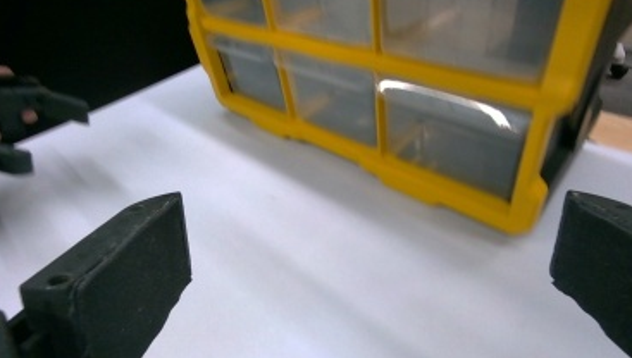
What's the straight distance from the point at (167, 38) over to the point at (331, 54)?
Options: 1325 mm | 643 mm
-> 1325 mm
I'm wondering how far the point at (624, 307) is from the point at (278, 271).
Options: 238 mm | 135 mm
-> 238 mm
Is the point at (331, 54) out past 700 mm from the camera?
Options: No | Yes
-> No
